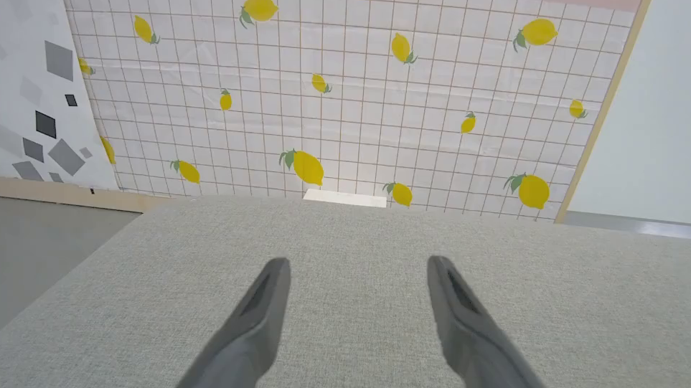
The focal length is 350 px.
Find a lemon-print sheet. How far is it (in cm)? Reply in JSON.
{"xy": [417, 100], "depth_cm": 79.2}
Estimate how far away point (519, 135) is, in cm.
81.2
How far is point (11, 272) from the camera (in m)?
0.805
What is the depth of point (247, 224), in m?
0.371
